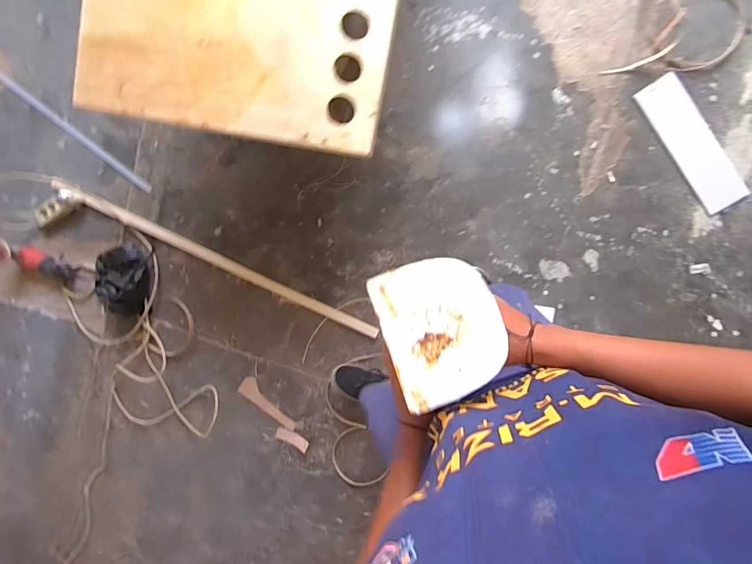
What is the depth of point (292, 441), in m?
1.468
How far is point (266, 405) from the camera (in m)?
1.453
